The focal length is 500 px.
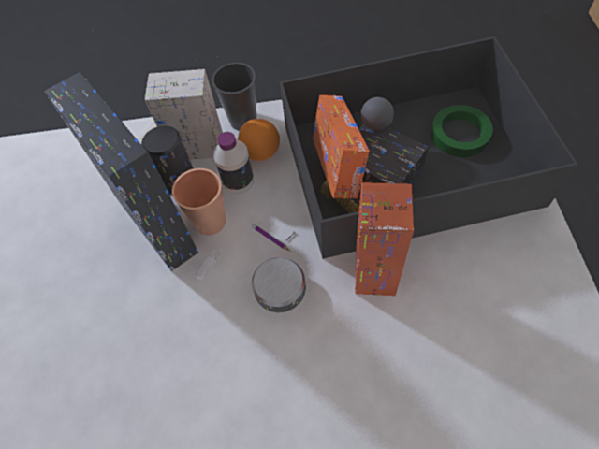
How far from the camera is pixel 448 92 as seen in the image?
1.007 metres

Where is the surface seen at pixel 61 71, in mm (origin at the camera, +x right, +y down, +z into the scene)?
(-1048, -674, 2194)

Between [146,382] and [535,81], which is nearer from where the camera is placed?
[146,382]

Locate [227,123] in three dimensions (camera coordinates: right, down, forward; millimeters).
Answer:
(-144, -202, 1006)

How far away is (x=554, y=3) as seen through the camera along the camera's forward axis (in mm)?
2221

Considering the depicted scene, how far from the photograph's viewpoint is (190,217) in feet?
2.681

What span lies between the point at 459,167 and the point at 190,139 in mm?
492

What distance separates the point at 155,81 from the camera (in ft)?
2.775

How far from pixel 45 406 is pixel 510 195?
78.3cm

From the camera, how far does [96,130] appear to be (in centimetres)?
64.8

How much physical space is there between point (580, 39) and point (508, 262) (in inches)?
68.29

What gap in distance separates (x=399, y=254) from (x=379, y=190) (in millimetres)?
94

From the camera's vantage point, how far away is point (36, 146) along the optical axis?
1.007 m

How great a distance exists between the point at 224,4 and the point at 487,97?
68.72 inches

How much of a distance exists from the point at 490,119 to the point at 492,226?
23.9 centimetres

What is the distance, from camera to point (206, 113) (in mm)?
859

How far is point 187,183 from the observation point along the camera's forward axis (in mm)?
833

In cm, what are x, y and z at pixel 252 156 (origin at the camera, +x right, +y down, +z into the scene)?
(-8.6, -12.4, 91.6)

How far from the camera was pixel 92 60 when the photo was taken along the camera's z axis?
221.9cm
